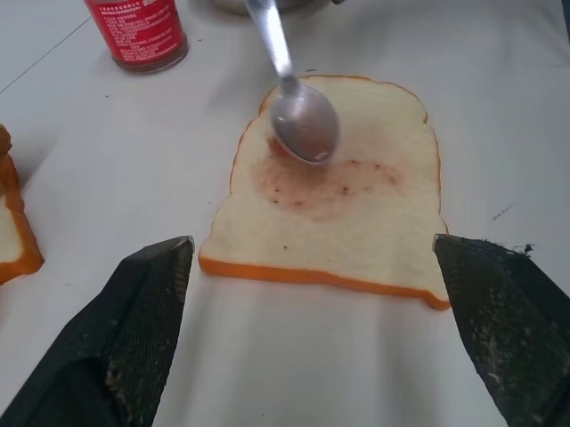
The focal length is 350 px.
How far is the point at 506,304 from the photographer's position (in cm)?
7.1

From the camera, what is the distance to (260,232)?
15.5cm

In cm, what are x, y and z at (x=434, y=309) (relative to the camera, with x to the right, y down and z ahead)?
(5.9, 3.8, 14.0)

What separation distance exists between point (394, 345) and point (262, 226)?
73 millimetres

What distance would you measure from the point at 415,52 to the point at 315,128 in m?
0.13

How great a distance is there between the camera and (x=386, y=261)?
14.4cm

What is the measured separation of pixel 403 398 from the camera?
0.407 ft

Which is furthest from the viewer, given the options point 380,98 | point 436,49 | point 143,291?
point 436,49

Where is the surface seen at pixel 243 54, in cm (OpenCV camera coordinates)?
(-3.2, -11.9, 25.8)

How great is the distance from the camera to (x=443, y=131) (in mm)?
195

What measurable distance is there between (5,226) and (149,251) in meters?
0.13

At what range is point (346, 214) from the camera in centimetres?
15.7

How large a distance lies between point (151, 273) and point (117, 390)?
0.02 metres

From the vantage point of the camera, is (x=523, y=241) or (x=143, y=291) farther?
(x=523, y=241)

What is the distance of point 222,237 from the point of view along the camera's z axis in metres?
0.16

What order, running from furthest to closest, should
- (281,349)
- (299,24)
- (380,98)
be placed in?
(299,24)
(380,98)
(281,349)

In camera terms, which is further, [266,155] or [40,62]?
[40,62]

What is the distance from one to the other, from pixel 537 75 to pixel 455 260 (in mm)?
192

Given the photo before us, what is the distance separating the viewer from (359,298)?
14.6cm

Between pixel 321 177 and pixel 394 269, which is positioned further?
pixel 321 177

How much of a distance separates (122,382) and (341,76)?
7.91 inches

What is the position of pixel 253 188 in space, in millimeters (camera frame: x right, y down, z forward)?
(-16, -13, 170)

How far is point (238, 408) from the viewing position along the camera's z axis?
127 millimetres
